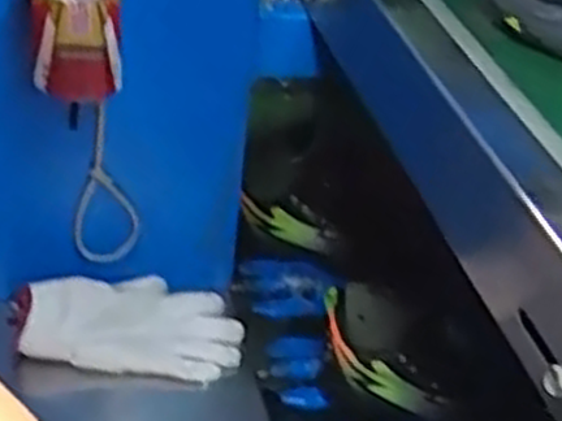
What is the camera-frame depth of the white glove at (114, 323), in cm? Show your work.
Opposite edges: (15, 309), (244, 337)
Actual size across the view: about 21.7 cm
Apparent size = sqrt((244 - 15)^2 + (337 - 309)^2) = 231 px
Focal length: about 950 px
Depth = focal length * actual size / apparent size = 950 * 21.7 / 231 = 89.2 cm
